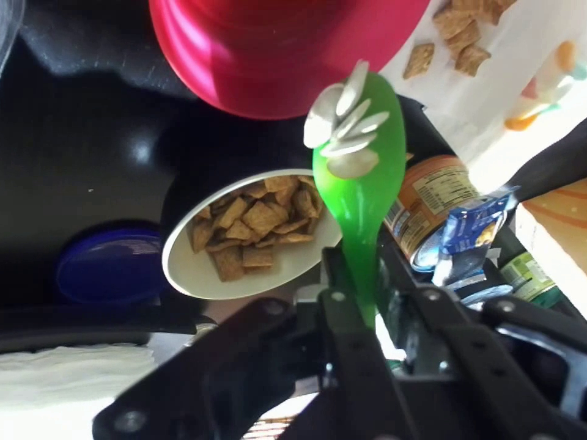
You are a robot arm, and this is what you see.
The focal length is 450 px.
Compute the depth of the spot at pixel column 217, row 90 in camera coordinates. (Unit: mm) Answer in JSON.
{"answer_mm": 203}
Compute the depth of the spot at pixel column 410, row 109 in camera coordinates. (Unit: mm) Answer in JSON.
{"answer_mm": 320}
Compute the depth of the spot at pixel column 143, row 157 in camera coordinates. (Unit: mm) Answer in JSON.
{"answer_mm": 270}
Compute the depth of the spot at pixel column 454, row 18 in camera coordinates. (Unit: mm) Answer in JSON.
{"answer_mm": 263}
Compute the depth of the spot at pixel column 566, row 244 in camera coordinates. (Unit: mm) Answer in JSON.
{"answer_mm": 483}
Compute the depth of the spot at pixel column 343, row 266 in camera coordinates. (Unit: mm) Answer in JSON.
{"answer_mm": 150}
